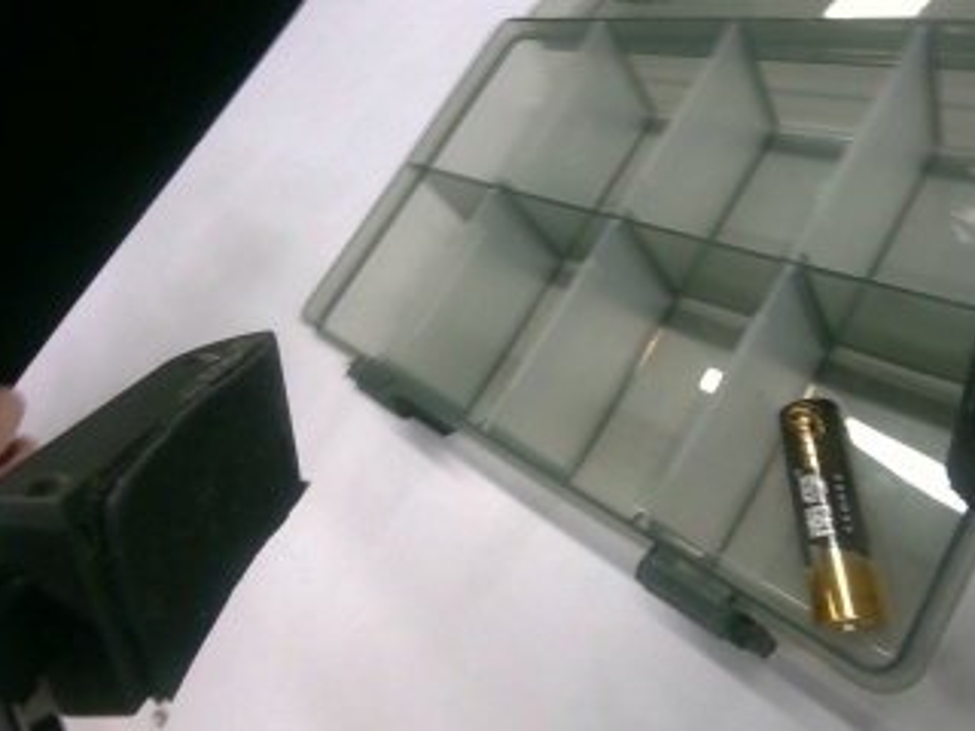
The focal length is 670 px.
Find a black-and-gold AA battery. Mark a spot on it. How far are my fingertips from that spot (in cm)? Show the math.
Where the fingertips would meet: pixel (624, 404), depth ≈ 11.2 cm
Black-and-gold AA battery: pixel (848, 592), depth ≈ 13.3 cm
Ahead = object depth - fingertip depth = 13.3 - 11.2 = 2.1 cm
Right of the fingertips ≈ 4.7 cm
Down from the fingertips ≈ 3.9 cm
Distance = √(ahead² + right² + down²) = √(2.1² + 4.7² + 3.9²) = 6.5 cm
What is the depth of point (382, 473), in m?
0.228
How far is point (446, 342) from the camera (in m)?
0.203
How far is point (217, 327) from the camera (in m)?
0.327
